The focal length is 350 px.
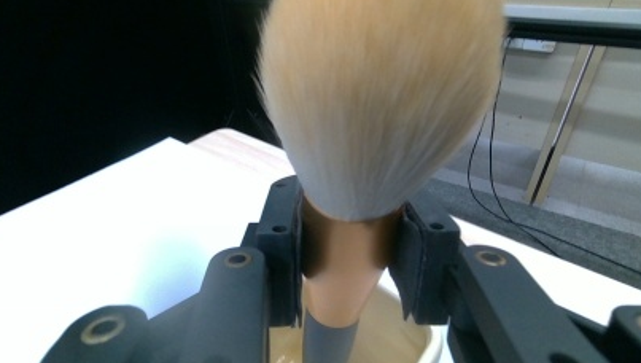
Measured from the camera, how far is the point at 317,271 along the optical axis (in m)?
0.093

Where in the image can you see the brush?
(379, 94)

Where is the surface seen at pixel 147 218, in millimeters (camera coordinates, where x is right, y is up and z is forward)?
(-196, -42, 386)

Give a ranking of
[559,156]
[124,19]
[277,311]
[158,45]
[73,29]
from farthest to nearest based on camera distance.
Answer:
[559,156] → [158,45] → [124,19] → [73,29] → [277,311]

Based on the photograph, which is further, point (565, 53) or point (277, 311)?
point (565, 53)

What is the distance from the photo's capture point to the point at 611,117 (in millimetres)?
1080

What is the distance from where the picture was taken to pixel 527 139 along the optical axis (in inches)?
49.41

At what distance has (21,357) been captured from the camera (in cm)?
26.0

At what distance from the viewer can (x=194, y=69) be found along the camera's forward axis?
1.141 m

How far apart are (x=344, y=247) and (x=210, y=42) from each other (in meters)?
1.246

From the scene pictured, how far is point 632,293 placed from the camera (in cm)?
30.3

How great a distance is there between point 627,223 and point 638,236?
0.063 meters

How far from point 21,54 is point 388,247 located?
3.291 feet

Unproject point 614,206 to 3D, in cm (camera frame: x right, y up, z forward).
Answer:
(107.1, -9.0, 126.9)

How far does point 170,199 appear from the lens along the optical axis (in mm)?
413

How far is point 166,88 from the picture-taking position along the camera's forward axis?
3.533 feet

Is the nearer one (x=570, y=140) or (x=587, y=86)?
(x=587, y=86)

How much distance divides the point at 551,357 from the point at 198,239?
34.8cm
